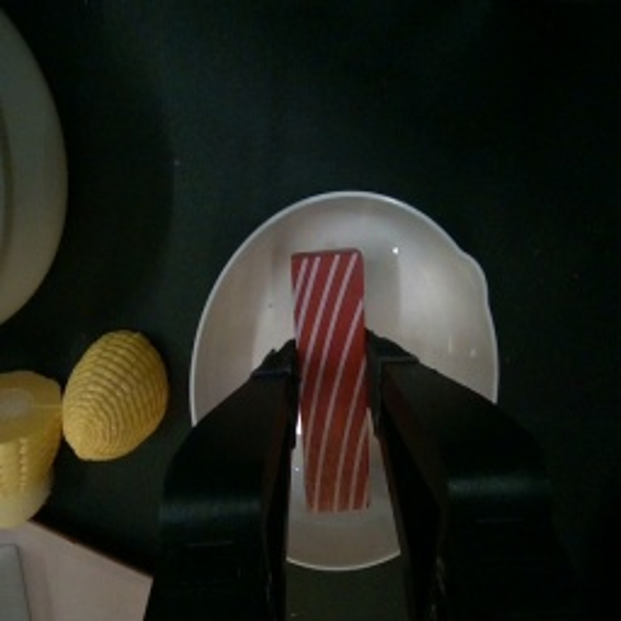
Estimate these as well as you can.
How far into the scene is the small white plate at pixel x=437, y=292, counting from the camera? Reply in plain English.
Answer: From the lens, the small white plate at pixel x=437, y=292 is about 175 millimetres away.
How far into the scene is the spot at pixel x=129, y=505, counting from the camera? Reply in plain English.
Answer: From the lens, the spot at pixel x=129, y=505 is about 202 millimetres away.
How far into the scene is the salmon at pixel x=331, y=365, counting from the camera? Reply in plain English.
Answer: From the lens, the salmon at pixel x=331, y=365 is about 133 millimetres away.
